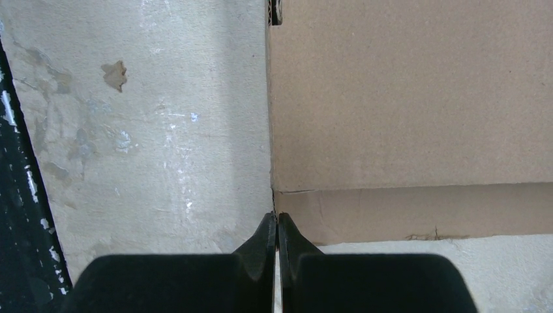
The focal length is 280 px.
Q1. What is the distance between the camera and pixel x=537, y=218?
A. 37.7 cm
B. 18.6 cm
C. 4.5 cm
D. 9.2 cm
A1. B

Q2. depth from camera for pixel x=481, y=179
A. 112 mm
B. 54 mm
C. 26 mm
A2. A

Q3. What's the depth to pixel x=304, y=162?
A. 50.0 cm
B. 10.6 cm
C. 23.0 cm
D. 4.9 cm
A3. B

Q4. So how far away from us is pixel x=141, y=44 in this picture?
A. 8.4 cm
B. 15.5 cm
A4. B

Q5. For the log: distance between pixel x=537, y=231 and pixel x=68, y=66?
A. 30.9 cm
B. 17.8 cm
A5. A

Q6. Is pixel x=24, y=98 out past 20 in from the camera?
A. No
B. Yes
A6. A

